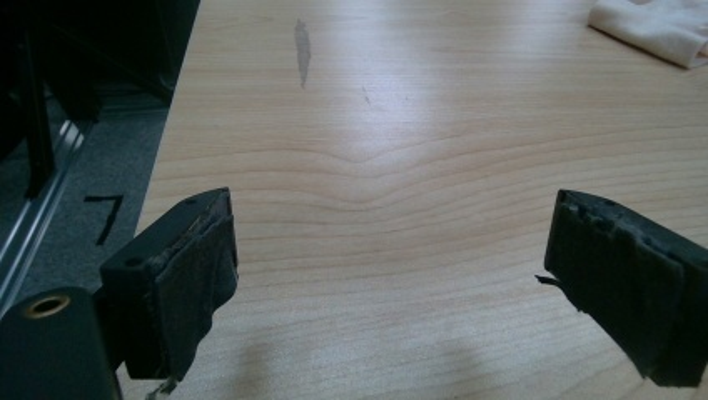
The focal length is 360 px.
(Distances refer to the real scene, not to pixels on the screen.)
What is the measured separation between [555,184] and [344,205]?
0.326 feet

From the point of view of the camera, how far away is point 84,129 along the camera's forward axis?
4.010 feet

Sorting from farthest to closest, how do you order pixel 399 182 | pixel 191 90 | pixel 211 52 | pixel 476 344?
pixel 211 52 → pixel 191 90 → pixel 399 182 → pixel 476 344

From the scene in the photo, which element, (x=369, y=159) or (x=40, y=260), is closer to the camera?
(x=369, y=159)

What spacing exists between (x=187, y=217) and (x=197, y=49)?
193 mm

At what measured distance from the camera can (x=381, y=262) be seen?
0.135 metres

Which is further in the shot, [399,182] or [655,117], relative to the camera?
[655,117]

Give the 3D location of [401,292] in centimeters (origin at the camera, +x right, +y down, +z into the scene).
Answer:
(1.7, 3.3, 12.8)

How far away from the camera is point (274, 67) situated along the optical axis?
0.221 metres

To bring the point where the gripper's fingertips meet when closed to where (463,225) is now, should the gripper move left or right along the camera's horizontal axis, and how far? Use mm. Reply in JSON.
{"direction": "right", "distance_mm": 35}

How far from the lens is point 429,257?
13.8 cm

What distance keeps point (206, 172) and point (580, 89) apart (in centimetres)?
22.6

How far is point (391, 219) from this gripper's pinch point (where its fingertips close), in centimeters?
3.6

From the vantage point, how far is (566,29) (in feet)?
0.940

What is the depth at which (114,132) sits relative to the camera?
1219 millimetres

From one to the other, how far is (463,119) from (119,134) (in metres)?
1.341

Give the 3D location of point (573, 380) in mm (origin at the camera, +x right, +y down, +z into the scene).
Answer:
(68, 56, 111)

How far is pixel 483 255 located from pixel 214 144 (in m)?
0.130

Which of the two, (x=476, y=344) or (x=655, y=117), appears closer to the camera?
(x=476, y=344)

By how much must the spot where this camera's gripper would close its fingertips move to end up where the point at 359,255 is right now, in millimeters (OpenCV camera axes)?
(-7, 13, 23)

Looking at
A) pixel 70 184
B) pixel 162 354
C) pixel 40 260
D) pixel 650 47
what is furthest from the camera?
pixel 70 184

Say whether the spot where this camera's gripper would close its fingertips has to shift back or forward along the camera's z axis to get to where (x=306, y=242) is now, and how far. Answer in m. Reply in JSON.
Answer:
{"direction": "forward", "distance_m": 0.025}

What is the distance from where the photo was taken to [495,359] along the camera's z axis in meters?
0.114

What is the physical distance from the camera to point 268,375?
4.21 inches

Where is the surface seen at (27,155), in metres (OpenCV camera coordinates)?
(-1.019, -0.139, 1.121)

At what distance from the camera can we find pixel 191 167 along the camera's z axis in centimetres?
16.0

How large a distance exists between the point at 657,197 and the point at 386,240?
13.2cm
